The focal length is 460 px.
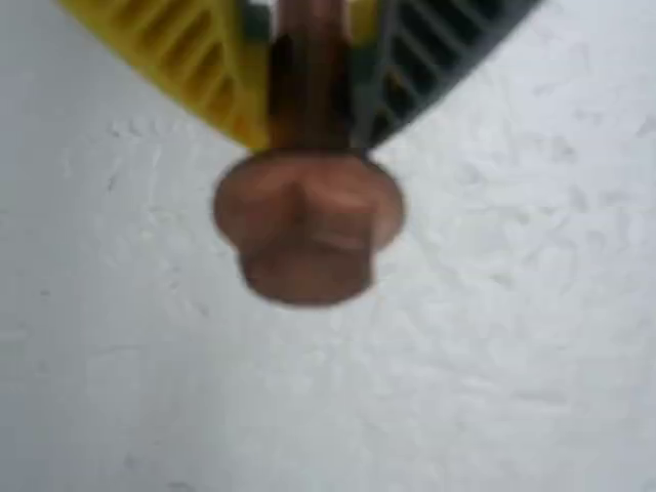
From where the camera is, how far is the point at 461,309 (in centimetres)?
23.4

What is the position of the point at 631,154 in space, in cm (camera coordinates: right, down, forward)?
(15.0, -4.1, 22.2)

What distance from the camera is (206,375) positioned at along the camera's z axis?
0.242 metres

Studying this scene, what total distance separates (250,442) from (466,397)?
114 mm

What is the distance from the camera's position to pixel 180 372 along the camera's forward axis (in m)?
0.243

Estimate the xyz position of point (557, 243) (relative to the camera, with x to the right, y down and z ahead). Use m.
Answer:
(0.117, 0.002, 0.228)

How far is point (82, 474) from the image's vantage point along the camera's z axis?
251 millimetres

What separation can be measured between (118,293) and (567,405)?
0.236 m

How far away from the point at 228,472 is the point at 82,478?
8.0 cm

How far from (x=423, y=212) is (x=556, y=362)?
0.101 m

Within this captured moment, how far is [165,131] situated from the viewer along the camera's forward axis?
0.229 m

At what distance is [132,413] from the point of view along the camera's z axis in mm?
246

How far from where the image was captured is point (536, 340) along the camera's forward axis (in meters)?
0.234

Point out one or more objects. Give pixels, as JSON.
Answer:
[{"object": "copper bolt", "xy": [309, 231]}]

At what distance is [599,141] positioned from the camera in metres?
0.222
